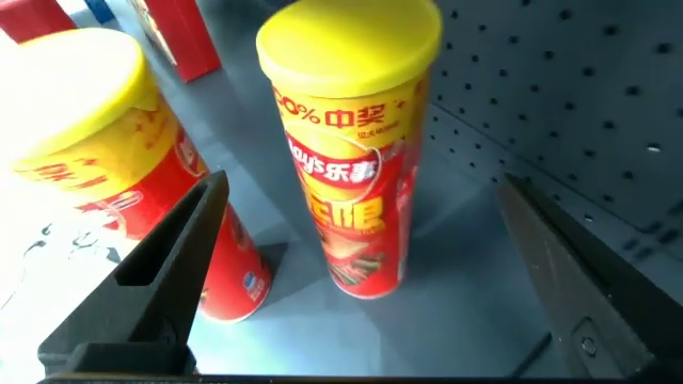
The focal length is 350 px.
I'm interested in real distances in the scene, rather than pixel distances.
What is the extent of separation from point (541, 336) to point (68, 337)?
297 mm

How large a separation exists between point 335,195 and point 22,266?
35.2cm

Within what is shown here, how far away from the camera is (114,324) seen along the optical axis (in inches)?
2.66

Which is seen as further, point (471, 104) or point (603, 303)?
point (471, 104)

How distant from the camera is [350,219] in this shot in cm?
18.6

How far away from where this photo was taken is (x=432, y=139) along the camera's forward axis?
0.366 metres

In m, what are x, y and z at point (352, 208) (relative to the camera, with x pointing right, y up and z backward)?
(0.008, -0.008, -0.177)

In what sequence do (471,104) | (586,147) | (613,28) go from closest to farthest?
(613,28), (586,147), (471,104)

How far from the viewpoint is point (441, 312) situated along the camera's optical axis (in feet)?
0.925

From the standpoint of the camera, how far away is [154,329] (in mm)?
73

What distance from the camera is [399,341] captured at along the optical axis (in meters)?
0.271

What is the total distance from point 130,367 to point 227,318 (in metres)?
0.235

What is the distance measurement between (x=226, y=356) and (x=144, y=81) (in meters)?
0.223

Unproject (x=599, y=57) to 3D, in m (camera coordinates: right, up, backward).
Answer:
(0.152, 0.078, -0.200)

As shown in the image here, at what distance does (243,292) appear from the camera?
10.37 inches

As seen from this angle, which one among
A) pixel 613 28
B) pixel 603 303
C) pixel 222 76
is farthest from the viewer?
pixel 222 76

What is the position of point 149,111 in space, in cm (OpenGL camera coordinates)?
(-7.5, 3.3, -14.1)

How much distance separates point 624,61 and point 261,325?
302mm

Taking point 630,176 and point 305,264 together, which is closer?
point 630,176

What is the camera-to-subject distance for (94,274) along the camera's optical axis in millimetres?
325

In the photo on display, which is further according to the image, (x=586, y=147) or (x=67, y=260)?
(x=67, y=260)

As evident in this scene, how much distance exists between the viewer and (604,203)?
0.246 meters

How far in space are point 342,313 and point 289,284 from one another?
0.171ft
